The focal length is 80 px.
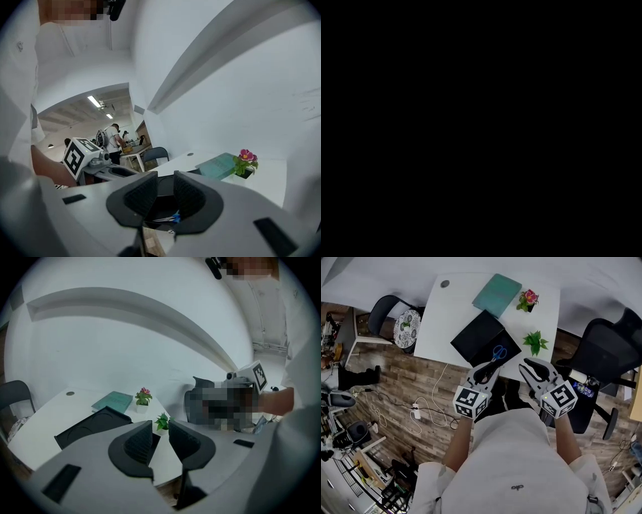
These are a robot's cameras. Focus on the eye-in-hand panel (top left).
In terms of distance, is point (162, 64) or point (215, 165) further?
point (162, 64)

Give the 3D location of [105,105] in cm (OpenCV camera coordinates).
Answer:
(-220.6, -90.4, 300.6)

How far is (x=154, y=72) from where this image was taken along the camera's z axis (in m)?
0.780

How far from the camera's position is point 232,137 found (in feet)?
1.400

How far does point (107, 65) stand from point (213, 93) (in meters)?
1.904

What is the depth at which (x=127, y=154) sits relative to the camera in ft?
5.851

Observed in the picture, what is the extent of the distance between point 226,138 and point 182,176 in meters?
0.564

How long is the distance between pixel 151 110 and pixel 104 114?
4.137m

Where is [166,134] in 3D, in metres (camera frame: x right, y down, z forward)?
(0.090, 0.095, 1.363)

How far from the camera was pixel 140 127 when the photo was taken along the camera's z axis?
11.123 ft

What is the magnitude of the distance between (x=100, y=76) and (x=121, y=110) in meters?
3.426

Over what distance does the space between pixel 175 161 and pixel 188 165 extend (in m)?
0.171

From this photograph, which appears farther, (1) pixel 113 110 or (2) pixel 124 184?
(1) pixel 113 110

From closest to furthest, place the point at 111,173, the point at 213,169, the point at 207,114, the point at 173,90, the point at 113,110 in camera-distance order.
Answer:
the point at 111,173
the point at 213,169
the point at 207,114
the point at 173,90
the point at 113,110

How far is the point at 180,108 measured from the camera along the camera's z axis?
0.846 metres

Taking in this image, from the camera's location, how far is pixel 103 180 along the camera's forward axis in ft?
0.428

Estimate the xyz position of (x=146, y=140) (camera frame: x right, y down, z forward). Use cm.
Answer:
(-55.8, 45.5, 332.3)

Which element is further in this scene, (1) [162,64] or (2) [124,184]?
(1) [162,64]

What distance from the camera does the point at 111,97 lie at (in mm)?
2886

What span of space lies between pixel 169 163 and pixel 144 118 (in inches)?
44.35

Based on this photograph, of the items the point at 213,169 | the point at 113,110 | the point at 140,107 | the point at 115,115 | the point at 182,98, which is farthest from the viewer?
the point at 115,115

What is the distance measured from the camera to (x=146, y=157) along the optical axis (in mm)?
1322

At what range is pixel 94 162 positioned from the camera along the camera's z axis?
14.6cm
